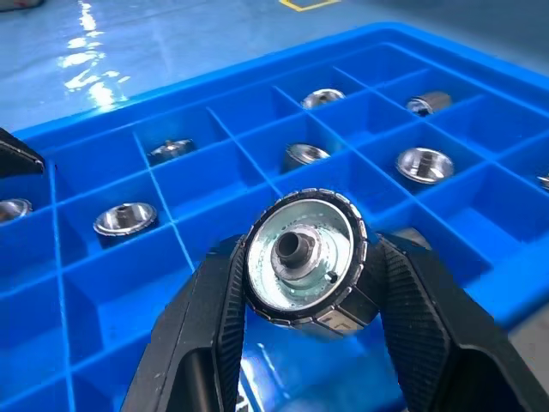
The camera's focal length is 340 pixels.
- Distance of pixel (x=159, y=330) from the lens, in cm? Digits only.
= 6.3
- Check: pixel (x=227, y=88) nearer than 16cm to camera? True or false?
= False.
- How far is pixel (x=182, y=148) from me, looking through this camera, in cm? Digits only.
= 23.2
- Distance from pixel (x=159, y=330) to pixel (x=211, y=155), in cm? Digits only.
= 15.7
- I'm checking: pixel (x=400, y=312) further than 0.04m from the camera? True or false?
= True.
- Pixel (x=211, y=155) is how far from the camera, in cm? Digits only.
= 21.0
